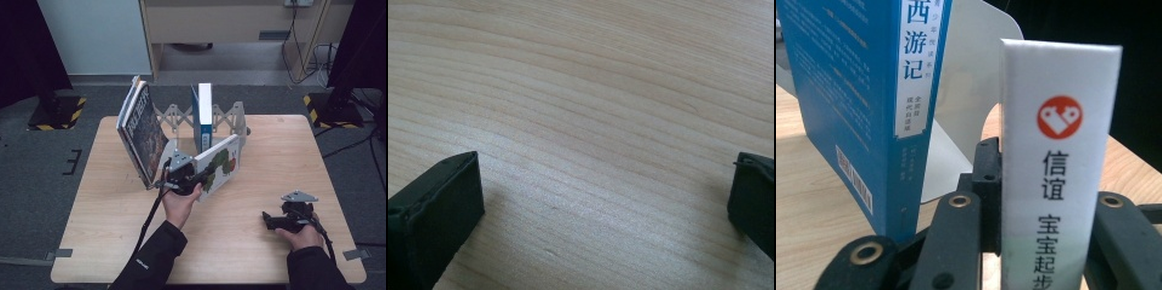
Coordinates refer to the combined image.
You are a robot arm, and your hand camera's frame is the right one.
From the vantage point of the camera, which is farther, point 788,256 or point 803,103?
point 803,103

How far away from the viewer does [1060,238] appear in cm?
5.9

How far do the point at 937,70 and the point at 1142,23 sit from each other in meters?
1.064

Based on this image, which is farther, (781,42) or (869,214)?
(781,42)

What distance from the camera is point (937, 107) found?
362mm

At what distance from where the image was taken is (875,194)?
0.654 feet

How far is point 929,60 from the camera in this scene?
5.21 inches

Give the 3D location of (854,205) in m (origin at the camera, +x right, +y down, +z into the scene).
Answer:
(-0.105, 0.055, 0.252)

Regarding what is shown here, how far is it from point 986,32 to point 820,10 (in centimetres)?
13.8

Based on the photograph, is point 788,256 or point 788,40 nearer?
point 788,256

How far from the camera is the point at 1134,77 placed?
3.011ft

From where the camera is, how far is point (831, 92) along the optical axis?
19.9cm

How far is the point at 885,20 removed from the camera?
0.378 ft

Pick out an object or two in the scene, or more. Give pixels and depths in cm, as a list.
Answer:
- book (855, 103): 17.2 cm

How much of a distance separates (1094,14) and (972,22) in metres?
1.075

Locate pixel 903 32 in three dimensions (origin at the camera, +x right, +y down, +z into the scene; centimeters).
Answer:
(-2.8, -4.8, 11.6)

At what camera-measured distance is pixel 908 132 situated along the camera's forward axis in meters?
0.155

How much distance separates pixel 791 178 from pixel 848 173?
0.063 metres
